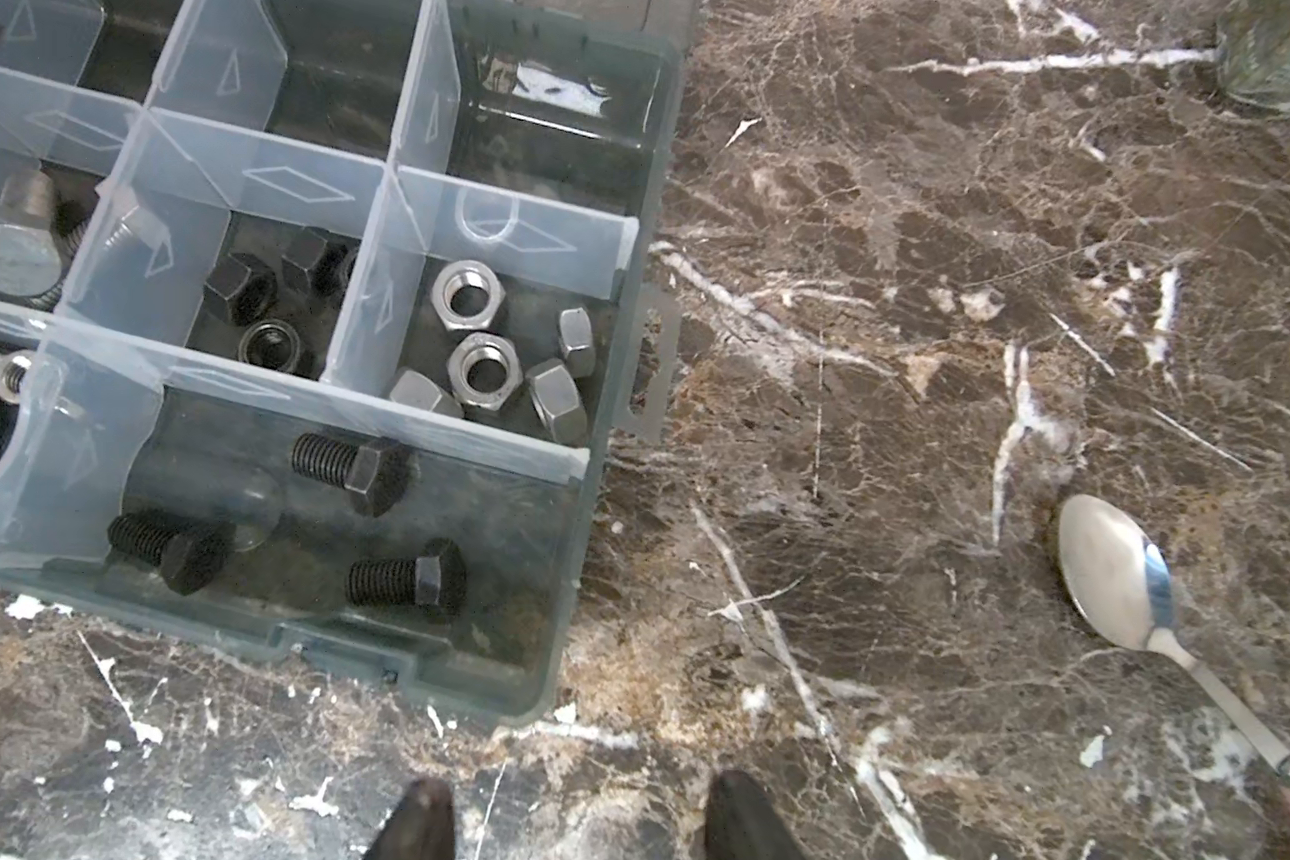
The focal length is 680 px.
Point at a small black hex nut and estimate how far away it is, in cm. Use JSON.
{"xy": [239, 290], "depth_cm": 22.0}
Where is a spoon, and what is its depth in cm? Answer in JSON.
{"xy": [1106, 552], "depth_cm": 22.2}
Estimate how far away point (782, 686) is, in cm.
22.2
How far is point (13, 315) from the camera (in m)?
0.178
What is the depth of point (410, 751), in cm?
21.3
